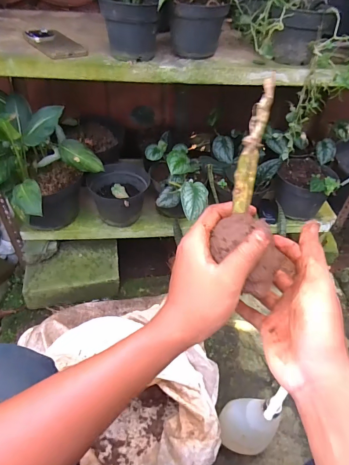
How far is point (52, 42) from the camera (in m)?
0.681
